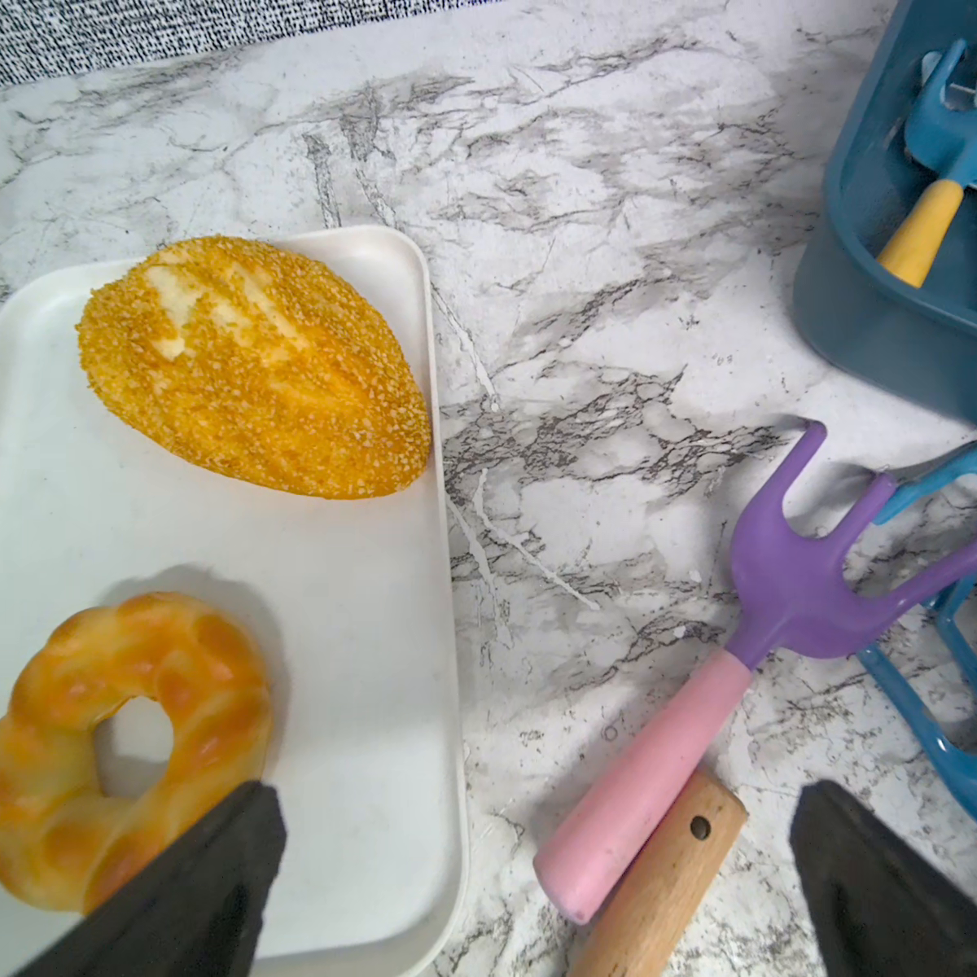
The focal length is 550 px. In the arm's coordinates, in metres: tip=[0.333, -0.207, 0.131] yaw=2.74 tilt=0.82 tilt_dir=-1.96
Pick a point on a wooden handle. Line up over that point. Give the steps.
Wooden handle: pixel (665, 873)
Going straight down, the gripper lands at: (530, 754)
Gap right in the picture: about 0.044 m
Gap up in the picture: about -0.032 m
Picture right, in the arm's axes = (cos(yaw), sin(yaw)) = (cos(2.74), sin(2.74)) = (-0.920, 0.391)
Picture up, in the arm's axes = (-sin(yaw), cos(yaw)) = (-0.391, -0.920)
Move = gap right * picture right + gap up * picture up = 0.044 * (-0.920, 0.391) + (-0.032) * (-0.391, -0.920) = (-0.028, 0.047) m
Goal = tip + move = (0.333, -0.207) + (-0.028, 0.047) = (0.305, -0.160) m
Distance to move = sqrt((-0.028)^2 + 0.047^2) = 0.055 m
Already lined up (within 0.02 m)? 0.055 >= 0.02, so no
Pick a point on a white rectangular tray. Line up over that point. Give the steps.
White rectangular tray: pixel (372, 677)
Going straight down, the gripper lands at: (530, 754)
Gap right in the picture: about -0.063 m
Gap up in the picture: about 0.026 m
Picture right, in the arm's axes = (cos(yaw), sin(yaw)) = (cos(2.74), sin(2.74)) = (-0.920, 0.391)
Picture up, in the arm's axes = (-sin(yaw), cos(yaw)) = (-0.391, -0.920)
Move = gap right * picture right + gap up * picture up = -0.063 * (-0.920, 0.391) + 0.026 * (-0.391, -0.920) = (0.048, -0.049) m
Goal = tip + move = (0.333, -0.207) + (0.048, -0.049) = (0.381, -0.256) m
Distance to move = sqrt(0.048^2 + (-0.049)^2) = 0.069 m
Already lined up (within 0.02 m)? 0.069 >= 0.02, so no
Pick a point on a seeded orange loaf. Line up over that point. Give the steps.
Seeded orange loaf: pixel (250, 372)
Going straight down, the gripper lands at: (530, 754)
Gap right in the picture: about -0.105 m
Gap up in the picture: about 0.126 m
Picture right, in the arm's axes = (cos(yaw), sin(yaw)) = (cos(2.74), sin(2.74)) = (-0.920, 0.391)
Picture up, in the arm's axes = (-sin(yaw), cos(yaw)) = (-0.391, -0.920)
Move = gap right * picture right + gap up * picture up = -0.105 * (-0.920, 0.391) + 0.126 * (-0.391, -0.920) = (0.047, -0.157) m
Goal = tip + move = (0.333, -0.207) + (0.047, -0.157) = (0.380, -0.364) m
Distance to move = sqrt(0.047^2 + (-0.157)^2) = 0.164 m
Already lined up (within 0.02 m)? 0.164 >= 0.02, so no
